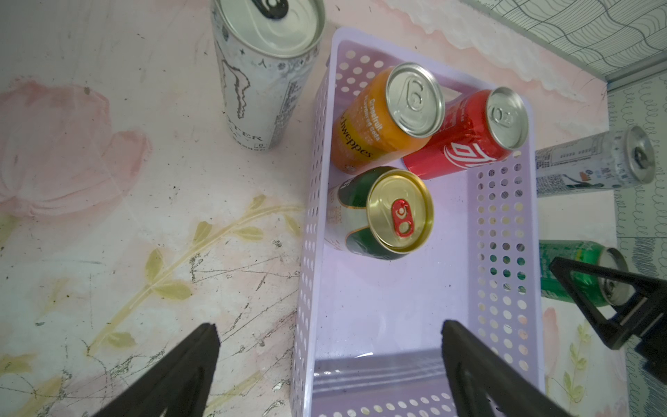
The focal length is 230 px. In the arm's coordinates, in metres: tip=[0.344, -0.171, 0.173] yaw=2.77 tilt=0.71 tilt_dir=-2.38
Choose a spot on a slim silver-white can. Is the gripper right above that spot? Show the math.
Slim silver-white can: at (267, 33)
Where the gripper would land: (277, 280)
Error right in the image ≈ -0.028 m
Error up in the image ≈ 0.127 m
Image right, in the arm's axes = (cos(yaw), sin(yaw)) = (cos(2.77), sin(2.77)) = (-0.932, 0.363)
Image up, in the arm's axes = (-sin(yaw), cos(yaw)) = (-0.363, -0.932)
Move = error right × image right + error up × image up = -0.028 × (-0.932, 0.363) + 0.127 × (-0.363, -0.932) = (-0.020, -0.129) m
New position = tip + move = (0.344, -0.171) + (-0.020, -0.129) = (0.324, -0.300) m
Length of the move = √((-0.020)² + (-0.129)²) = 0.131 m
Lined up (within 0.02 m)? 0.131 ≥ 0.02, so no
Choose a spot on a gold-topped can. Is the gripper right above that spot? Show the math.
Gold-topped can: at (380, 206)
Where the gripper would land: (277, 280)
Error right in the image ≈ 0.052 m
Error up in the image ≈ 0.058 m
Image right, in the arm's axes = (cos(yaw), sin(yaw)) = (cos(2.77), sin(2.77)) = (-0.932, 0.363)
Image up, in the arm's axes = (-sin(yaw), cos(yaw)) = (-0.363, -0.932)
Move = error right × image right + error up × image up = 0.052 × (-0.932, 0.363) + 0.058 × (-0.363, -0.932) = (-0.070, -0.035) m
New position = tip + move = (0.344, -0.171) + (-0.070, -0.035) = (0.274, -0.206) m
Length of the move = √((-0.070)² + (-0.035)²) = 0.078 m
Lined up (within 0.02 m)? 0.078 ≥ 0.02, so no
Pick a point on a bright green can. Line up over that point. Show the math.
Bright green can: at (605, 291)
Where the gripper would land: (277, 280)
Error right in the image ≈ 0.312 m
Error up in the image ≈ -0.013 m
Image right, in the arm's axes = (cos(yaw), sin(yaw)) = (cos(2.77), sin(2.77)) = (-0.932, 0.363)
Image up, in the arm's axes = (-sin(yaw), cos(yaw)) = (-0.363, -0.932)
Move = error right × image right + error up × image up = 0.312 × (-0.932, 0.363) + (-0.013) × (-0.363, -0.932) = (-0.286, 0.125) m
New position = tip + move = (0.344, -0.171) + (-0.286, 0.125) = (0.058, -0.046) m
Length of the move = √((-0.286)² + 0.125²) = 0.312 m
Lined up before moving (within 0.02 m)? 0.312 ≥ 0.02, so no
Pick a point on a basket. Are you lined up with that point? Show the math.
Basket: at (373, 309)
Where the gripper would land: (277, 280)
Error right in the image ≈ 0.111 m
Error up in the image ≈ -0.035 m
Image right, in the arm's axes = (cos(yaw), sin(yaw)) = (cos(2.77), sin(2.77)) = (-0.932, 0.363)
Image up, in the arm's axes = (-sin(yaw), cos(yaw)) = (-0.363, -0.932)
Move = error right × image right + error up × image up = 0.111 × (-0.932, 0.363) + (-0.035) × (-0.363, -0.932) = (-0.091, 0.073) m
New position = tip + move = (0.344, -0.171) + (-0.091, 0.073) = (0.253, -0.098) m
Length of the move = √((-0.091)² + 0.073²) = 0.117 m
Lined up (within 0.02 m)? 0.117 ≥ 0.02, so no
